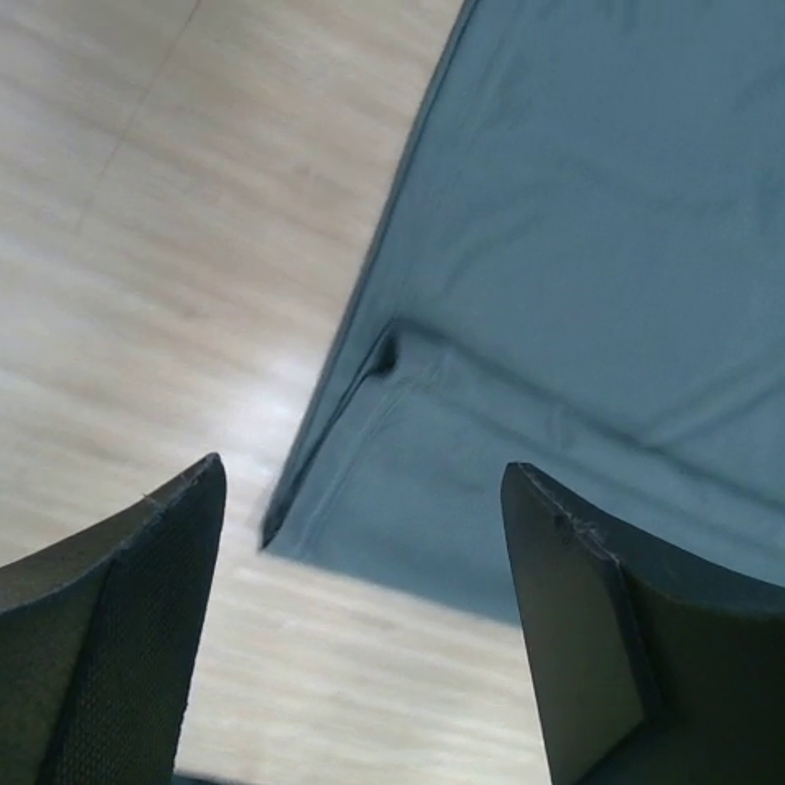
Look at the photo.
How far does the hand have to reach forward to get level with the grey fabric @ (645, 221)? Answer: 5.9 inches
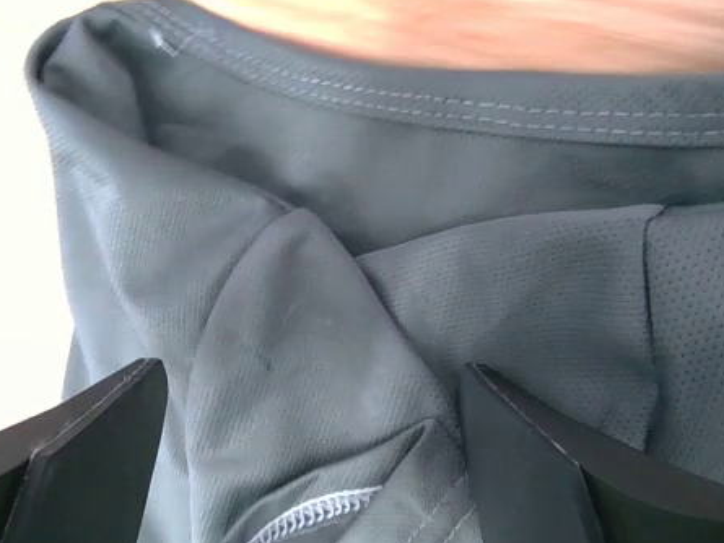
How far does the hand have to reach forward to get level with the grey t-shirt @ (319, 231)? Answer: 1.2 inches
